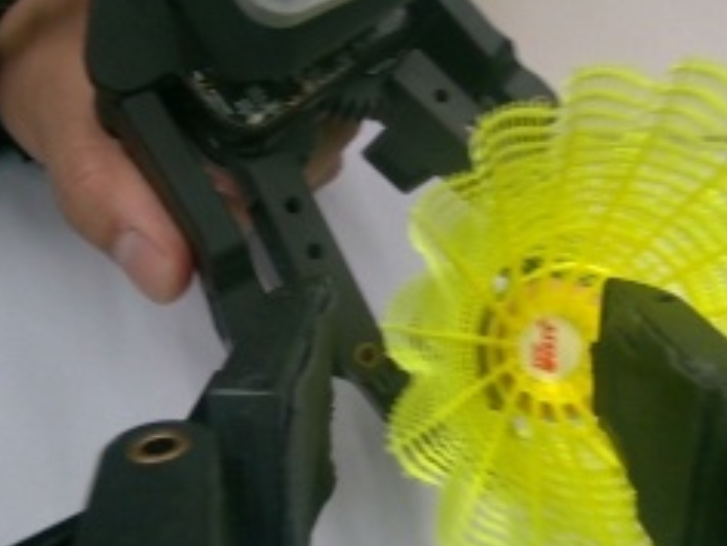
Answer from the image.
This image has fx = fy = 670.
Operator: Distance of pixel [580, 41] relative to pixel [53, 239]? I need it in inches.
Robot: 7.7 in.
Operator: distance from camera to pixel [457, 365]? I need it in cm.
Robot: 13.1 cm.
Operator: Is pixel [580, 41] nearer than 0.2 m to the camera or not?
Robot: No.
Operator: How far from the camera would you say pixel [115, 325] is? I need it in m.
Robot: 0.216 m.
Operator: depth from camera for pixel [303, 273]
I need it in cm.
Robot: 13.5 cm.
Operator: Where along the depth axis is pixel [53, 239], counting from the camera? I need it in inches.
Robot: 9.0 in.
